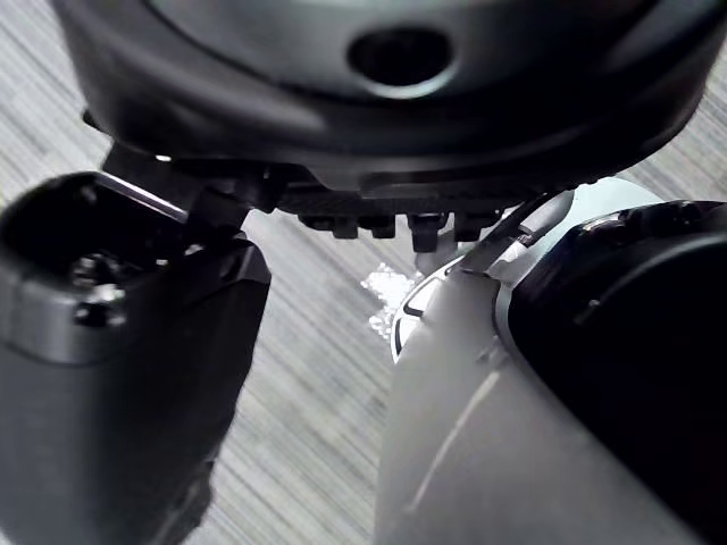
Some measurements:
Q: Is it pixel (362, 304) or pixel (163, 372) that's farther from the camera?
A: Pixel (362, 304)
Q: Tell me how far into the scene pixel (70, 506) sits, measured from the camera.
A: 6.5 cm
Q: Please compare pixel (160, 265) and pixel (638, 253) and say which is nearer to the camera.
A: Pixel (160, 265)
Q: Out of pixel (708, 23) and pixel (617, 463), which is closer in?
A: Pixel (708, 23)
